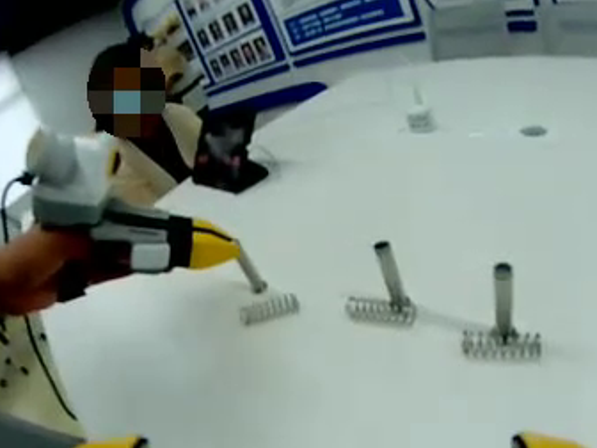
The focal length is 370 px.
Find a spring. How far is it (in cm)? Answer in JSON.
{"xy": [370, 310], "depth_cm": 27.9}
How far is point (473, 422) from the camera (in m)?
0.185
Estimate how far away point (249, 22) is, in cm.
257.9
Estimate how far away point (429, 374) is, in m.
0.221
